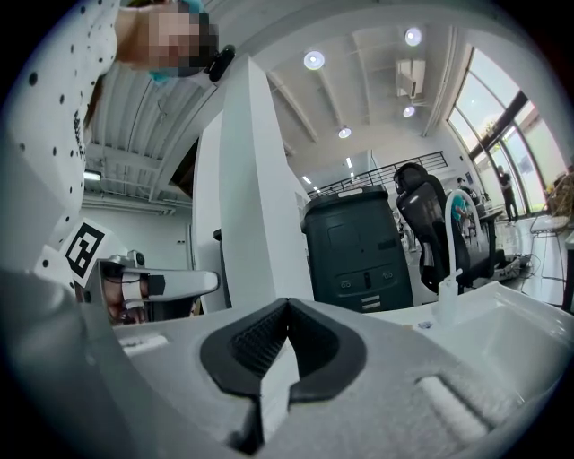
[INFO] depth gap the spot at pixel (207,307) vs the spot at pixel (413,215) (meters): 0.223
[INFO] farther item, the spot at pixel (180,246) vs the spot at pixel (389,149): spot at pixel (389,149)
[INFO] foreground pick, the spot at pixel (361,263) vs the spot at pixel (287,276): spot at pixel (287,276)
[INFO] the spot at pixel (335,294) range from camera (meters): 0.647
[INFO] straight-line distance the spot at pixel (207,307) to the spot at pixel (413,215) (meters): 1.693
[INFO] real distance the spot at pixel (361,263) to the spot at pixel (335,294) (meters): 0.211
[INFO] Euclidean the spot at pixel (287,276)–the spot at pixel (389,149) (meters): 6.799
